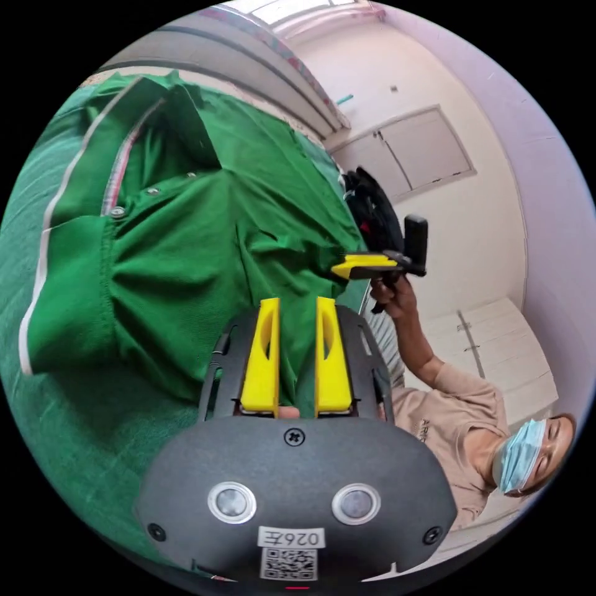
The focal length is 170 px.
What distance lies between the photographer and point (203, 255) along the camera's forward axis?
0.250 meters

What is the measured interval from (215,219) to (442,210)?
442.8cm

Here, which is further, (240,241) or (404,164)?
(404,164)

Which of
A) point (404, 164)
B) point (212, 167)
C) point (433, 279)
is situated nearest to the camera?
point (212, 167)

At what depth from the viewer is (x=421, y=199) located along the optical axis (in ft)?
9.170

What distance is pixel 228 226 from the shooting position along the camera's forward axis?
0.299 meters

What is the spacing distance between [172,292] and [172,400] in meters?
0.144

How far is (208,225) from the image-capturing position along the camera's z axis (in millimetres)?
266

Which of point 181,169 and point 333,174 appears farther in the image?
point 333,174

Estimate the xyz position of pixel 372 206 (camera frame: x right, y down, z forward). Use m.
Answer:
(0.555, -0.756, 1.159)

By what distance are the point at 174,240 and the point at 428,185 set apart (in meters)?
4.395

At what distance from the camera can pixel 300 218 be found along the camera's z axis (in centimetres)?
55.7

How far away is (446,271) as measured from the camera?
10.851 ft

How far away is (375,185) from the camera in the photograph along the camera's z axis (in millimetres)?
1139

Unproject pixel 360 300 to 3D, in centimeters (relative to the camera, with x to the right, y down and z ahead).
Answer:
(28.3, -1.8, 80.3)

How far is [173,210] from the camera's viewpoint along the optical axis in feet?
0.696

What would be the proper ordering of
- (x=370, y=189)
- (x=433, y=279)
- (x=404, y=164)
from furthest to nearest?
1. (x=433, y=279)
2. (x=404, y=164)
3. (x=370, y=189)

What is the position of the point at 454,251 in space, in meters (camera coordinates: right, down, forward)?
(3.559, -1.219, 2.990)

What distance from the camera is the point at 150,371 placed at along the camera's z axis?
15.8cm

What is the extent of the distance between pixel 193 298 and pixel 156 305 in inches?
2.12

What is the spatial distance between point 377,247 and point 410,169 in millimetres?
3123

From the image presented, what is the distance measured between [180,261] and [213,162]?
24.8 centimetres

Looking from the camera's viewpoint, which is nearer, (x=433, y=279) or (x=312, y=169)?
(x=312, y=169)
